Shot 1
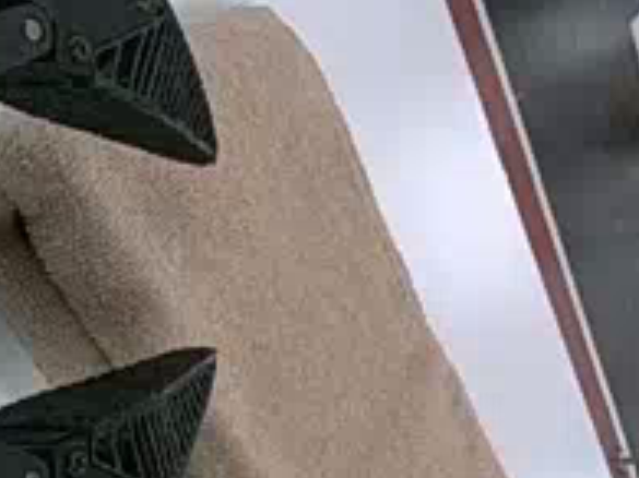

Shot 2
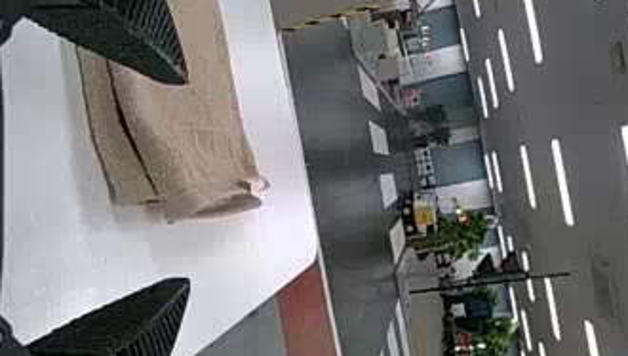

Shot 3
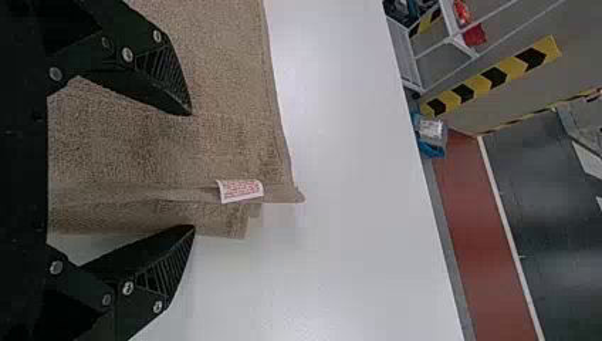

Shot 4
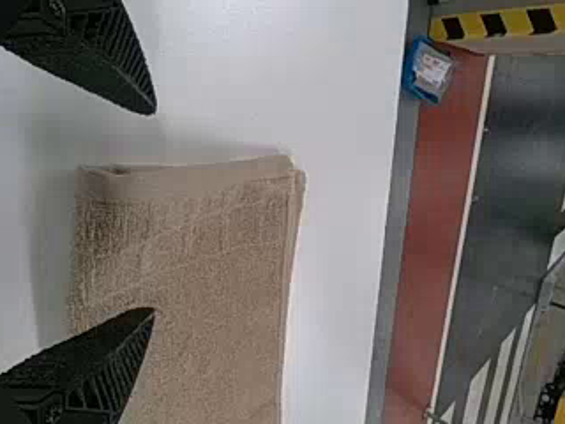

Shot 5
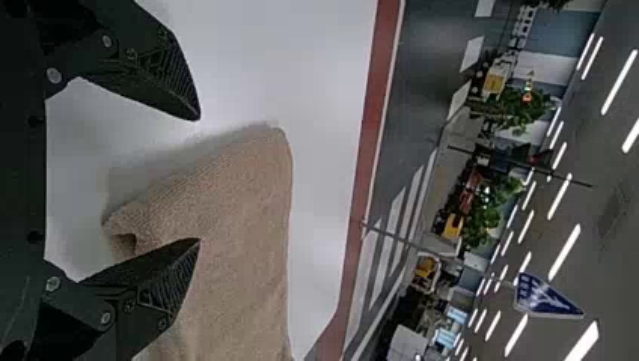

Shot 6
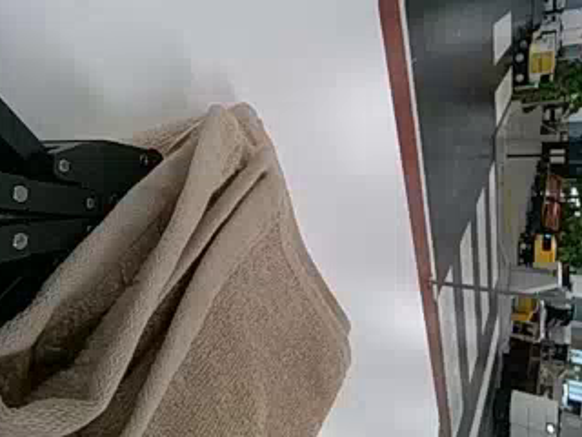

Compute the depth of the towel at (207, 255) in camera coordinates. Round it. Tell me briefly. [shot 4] 1 foot, roughly.
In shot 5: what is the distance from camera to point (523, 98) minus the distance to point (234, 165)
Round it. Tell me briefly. 25 feet behind.
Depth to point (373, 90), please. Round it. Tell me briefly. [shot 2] Estimated at 27 feet.
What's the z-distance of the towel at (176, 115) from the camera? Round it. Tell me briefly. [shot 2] Estimated at 1 foot.
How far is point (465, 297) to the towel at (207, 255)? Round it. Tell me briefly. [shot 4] roughly 12 feet
